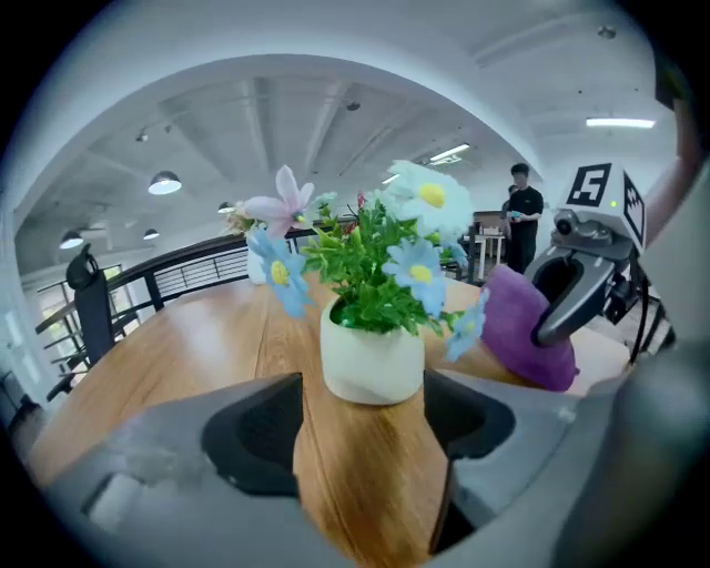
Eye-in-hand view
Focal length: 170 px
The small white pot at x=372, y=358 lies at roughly 0.115 m from the camera.
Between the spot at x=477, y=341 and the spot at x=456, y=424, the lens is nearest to the spot at x=456, y=424.
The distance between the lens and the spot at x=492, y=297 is 0.125 m.
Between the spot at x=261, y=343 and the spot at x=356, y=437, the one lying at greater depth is the spot at x=261, y=343.
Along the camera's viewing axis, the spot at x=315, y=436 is 0.107 m out.
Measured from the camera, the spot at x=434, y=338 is 0.212 m away.
